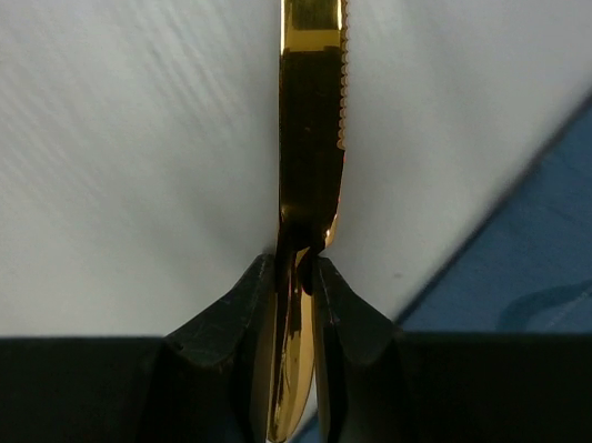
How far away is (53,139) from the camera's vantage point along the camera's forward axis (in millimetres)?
130

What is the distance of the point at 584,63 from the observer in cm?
11.6

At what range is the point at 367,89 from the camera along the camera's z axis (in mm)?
121

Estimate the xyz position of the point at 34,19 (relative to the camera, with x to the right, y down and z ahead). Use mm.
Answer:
(-70, -54, 113)

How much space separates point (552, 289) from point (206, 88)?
0.438ft

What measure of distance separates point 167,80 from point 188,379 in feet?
0.319

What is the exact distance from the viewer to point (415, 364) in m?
0.033

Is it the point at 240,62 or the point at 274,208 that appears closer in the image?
the point at 240,62

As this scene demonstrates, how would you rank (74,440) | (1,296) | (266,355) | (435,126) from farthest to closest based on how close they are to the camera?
(1,296)
(435,126)
(266,355)
(74,440)

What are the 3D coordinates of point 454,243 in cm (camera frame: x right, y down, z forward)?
(5.3, 0.7, 14.5)

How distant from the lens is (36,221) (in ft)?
0.472

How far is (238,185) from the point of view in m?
0.136

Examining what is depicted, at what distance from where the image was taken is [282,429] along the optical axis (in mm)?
176

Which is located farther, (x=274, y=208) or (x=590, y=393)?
(x=274, y=208)

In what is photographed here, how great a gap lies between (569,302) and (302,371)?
3.85 inches

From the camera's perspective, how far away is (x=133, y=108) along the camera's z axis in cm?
12.4

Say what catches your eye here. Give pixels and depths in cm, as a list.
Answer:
- gold knife (313,103): 11.7 cm
